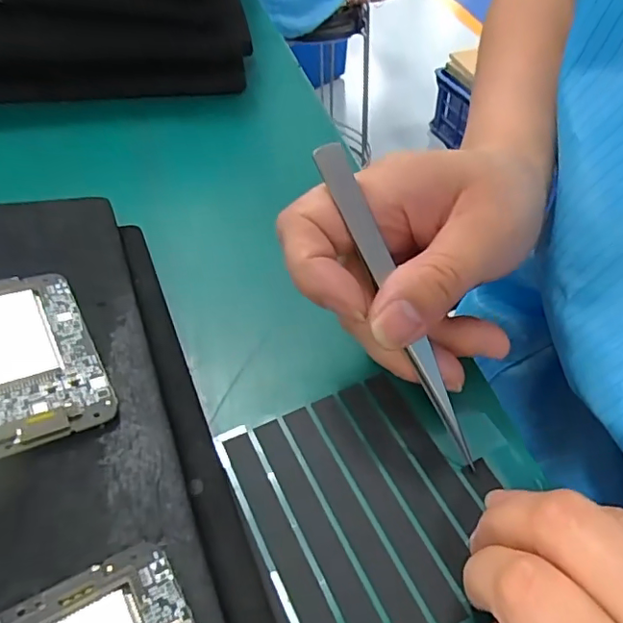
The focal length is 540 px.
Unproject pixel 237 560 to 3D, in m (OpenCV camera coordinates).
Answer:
(-0.021, 0.076, 0.165)

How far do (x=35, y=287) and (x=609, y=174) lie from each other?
21.2 centimetres

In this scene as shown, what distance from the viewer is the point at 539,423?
252mm

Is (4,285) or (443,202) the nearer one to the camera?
(443,202)

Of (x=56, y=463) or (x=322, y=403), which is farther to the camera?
(x=322, y=403)

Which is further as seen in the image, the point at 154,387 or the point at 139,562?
the point at 154,387

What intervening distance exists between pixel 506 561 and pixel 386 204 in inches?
4.57

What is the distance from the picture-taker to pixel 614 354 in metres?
0.17

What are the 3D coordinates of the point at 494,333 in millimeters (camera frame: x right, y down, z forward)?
(71, 8, 201)

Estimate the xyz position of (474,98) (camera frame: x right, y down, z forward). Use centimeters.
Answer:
(9.2, -11.9, 29.4)

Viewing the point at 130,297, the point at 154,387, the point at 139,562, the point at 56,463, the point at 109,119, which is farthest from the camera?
the point at 109,119

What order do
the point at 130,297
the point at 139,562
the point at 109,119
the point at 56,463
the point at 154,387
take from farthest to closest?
the point at 109,119, the point at 130,297, the point at 154,387, the point at 56,463, the point at 139,562

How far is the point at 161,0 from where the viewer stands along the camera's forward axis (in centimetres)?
33.4

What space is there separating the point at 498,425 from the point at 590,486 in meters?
0.06

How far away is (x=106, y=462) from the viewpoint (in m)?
0.17

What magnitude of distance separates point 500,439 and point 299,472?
3.02 inches

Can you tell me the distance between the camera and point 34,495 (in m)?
0.16

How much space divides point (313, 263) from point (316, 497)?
0.08m

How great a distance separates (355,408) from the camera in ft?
0.69

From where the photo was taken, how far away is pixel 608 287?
0.586 ft

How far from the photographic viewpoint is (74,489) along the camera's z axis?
16.5cm

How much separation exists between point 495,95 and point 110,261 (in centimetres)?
21.0

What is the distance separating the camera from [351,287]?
174 mm
